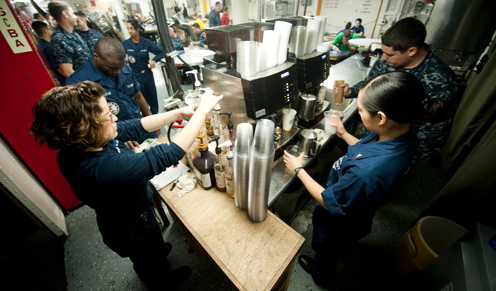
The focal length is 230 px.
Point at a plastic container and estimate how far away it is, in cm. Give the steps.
Position in the image: (426, 243)
Edges: (397, 264), (454, 222)
Span in pixels = sqrt((454 - 397)^2 + (264 - 222)^2) = 71 px
Real span ≈ 56.7 cm
Depth = focal length * real span / span in pixels = 230 * 56.7 / 71 = 183.7 cm
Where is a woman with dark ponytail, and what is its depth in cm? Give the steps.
Position in the image: (364, 168)
Edges: (310, 274), (411, 74)
Span in pixels = sqrt((411 - 310)^2 + (274 - 74)^2) = 224 px
Real span ≈ 118.2 cm
Depth = focal length * real span / span in pixels = 230 * 118.2 / 224 = 121.4 cm
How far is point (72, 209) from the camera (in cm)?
255.8
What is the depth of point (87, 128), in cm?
106.6
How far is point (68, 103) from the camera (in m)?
1.051
